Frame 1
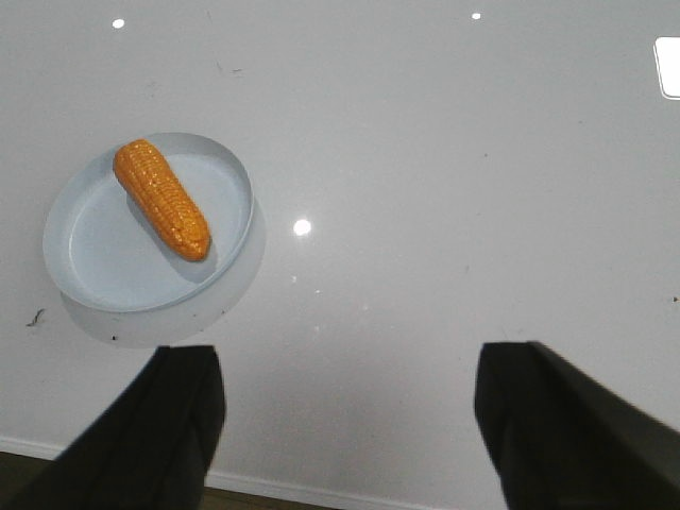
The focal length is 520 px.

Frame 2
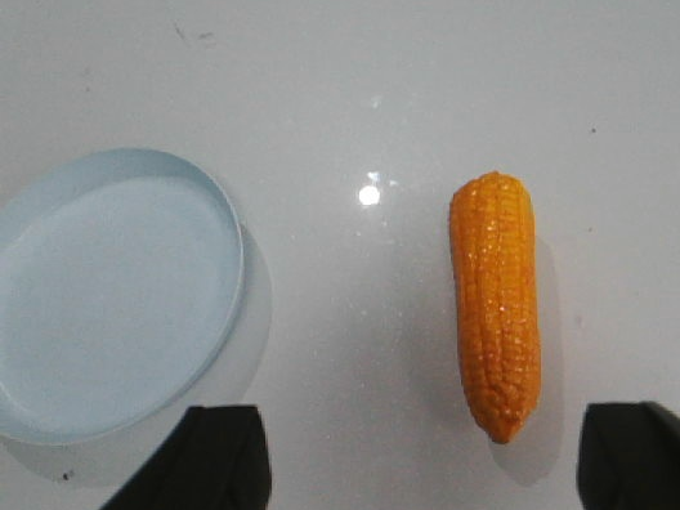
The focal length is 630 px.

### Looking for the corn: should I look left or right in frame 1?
left

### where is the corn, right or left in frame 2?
right

